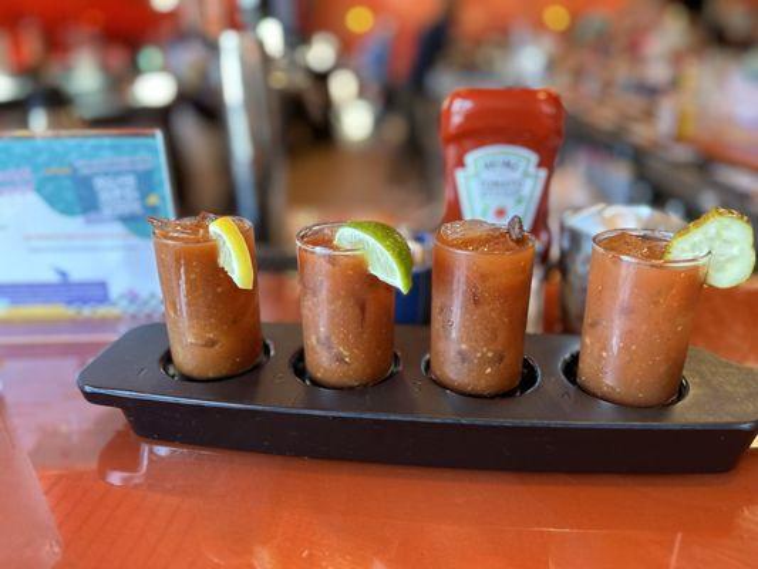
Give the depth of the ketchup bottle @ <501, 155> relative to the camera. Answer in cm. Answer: 58 cm, roughly.
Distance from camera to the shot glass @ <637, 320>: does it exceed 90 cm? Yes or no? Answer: No.
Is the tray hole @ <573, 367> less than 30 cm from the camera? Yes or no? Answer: No.
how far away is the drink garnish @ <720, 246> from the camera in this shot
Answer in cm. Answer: 45 cm, roughly.
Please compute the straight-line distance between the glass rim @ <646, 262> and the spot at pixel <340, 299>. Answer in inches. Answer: ~6 in
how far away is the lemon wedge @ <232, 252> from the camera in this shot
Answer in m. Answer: 0.47 m from the camera.
